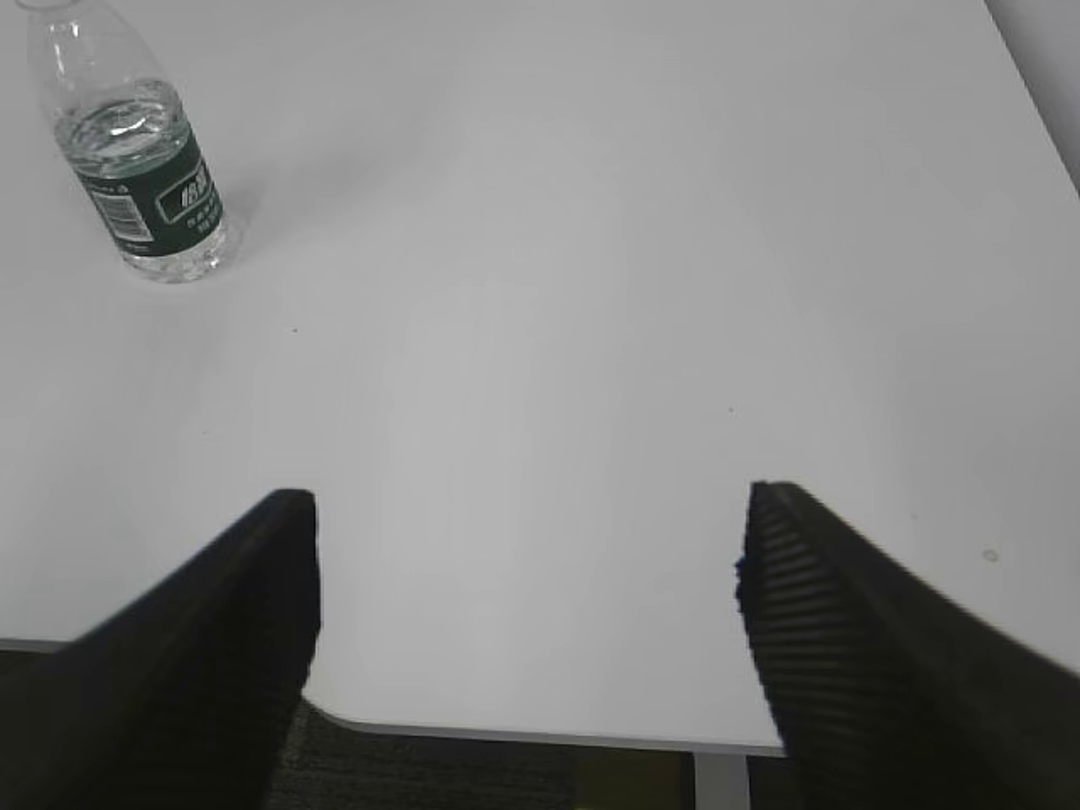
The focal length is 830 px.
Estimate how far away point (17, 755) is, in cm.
6.2
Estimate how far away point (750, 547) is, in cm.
11.8
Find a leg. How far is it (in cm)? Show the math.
Position in the image: (718, 782)
Opposite edges: (696, 781), (748, 781)
Size in the image = 748 - 696 = 52 px
Actual size ≈ 2.3 cm
Distance from the camera = focal length * actual size / size in the image = 830 * 2.3 / 52 = 36.7 cm
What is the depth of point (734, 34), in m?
0.60
